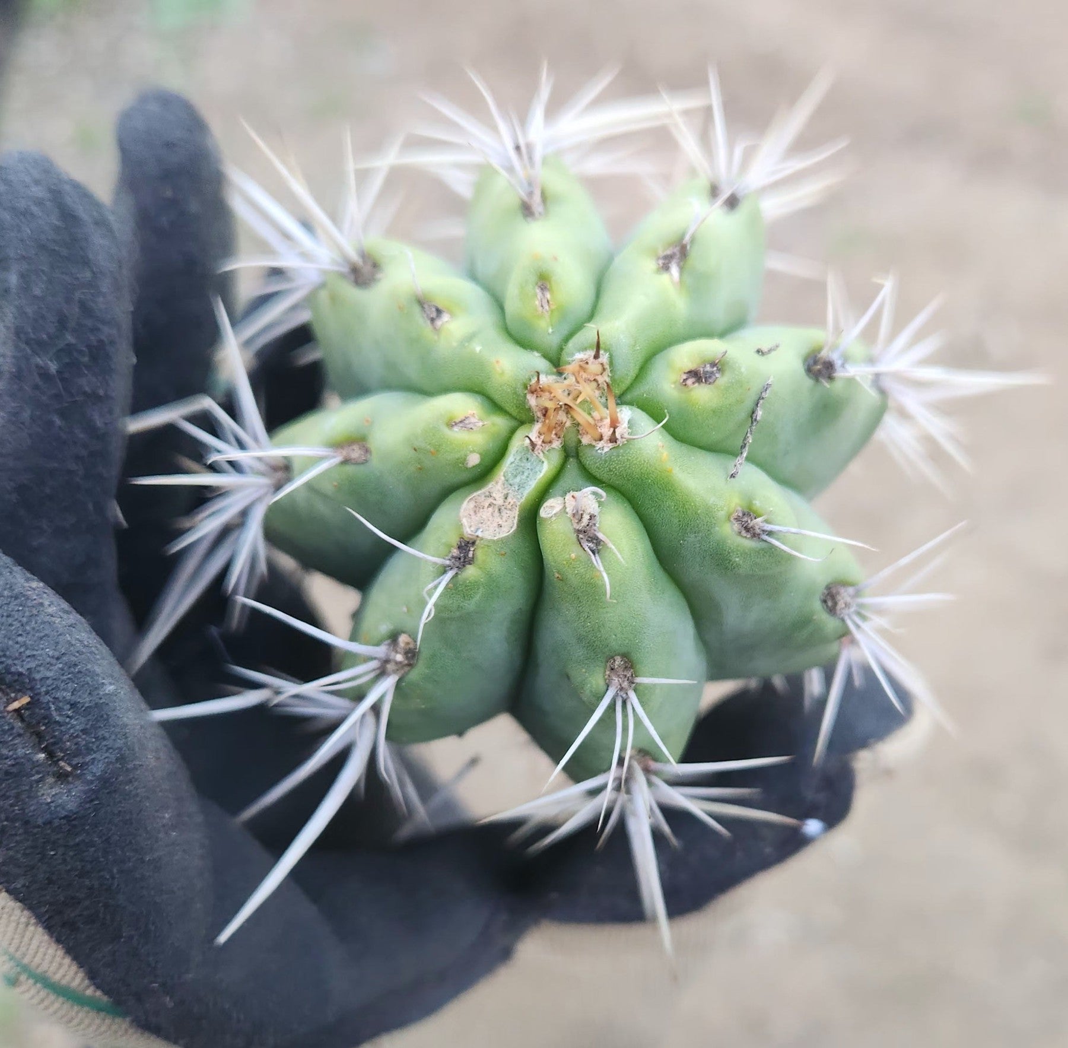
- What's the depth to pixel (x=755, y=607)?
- 24.8 centimetres
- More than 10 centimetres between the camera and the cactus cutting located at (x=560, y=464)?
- yes
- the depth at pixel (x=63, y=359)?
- 23.8 centimetres
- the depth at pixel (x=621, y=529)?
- 23.3 centimetres
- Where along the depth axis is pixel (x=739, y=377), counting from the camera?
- 24.0 centimetres
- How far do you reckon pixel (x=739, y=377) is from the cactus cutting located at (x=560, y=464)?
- 3.0 centimetres
